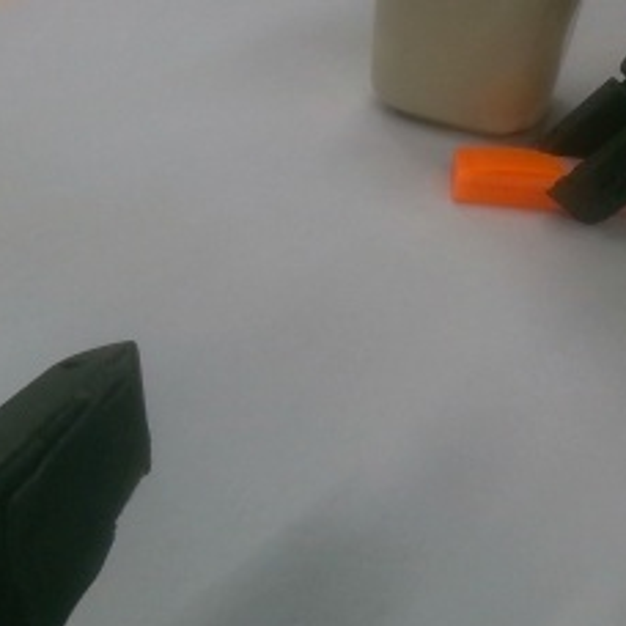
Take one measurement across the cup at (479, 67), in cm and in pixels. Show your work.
Actual size ≈ 7.9 cm
Edge pixels: (372, 67), (558, 67)
Apparent size = 558 − 372 = 186 px
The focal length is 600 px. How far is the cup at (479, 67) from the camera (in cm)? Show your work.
Distance from the camera = focal length × actual size / apparent size = 600 × 7.9 / 186 = 25.5 cm
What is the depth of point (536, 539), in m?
0.146
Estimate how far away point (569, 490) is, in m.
0.155
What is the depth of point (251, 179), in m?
0.238
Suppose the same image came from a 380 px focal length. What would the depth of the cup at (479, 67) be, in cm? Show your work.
Distance from the camera = focal length × actual size / apparent size = 380 × 7.9 / 186 = 16.1 cm
